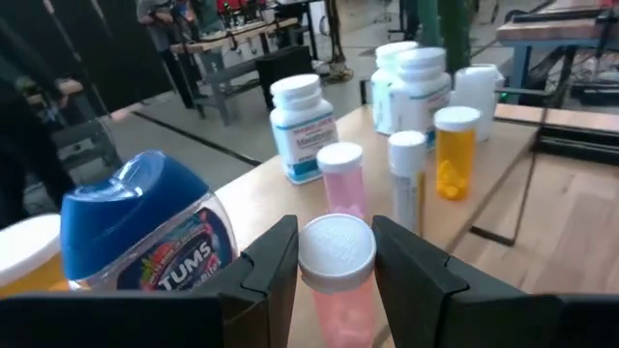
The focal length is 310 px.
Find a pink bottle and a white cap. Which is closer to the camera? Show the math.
Pink bottle: at (340, 155), depth ≈ 17.7 cm
White cap: at (336, 237), depth ≈ 10.1 cm
Compare the depths: 10.1 < 17.7
Closer to the camera: white cap
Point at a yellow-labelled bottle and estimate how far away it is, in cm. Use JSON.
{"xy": [456, 119], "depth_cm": 19.2}
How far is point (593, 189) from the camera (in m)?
0.410
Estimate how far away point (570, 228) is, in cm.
36.4
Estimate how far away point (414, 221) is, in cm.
17.5
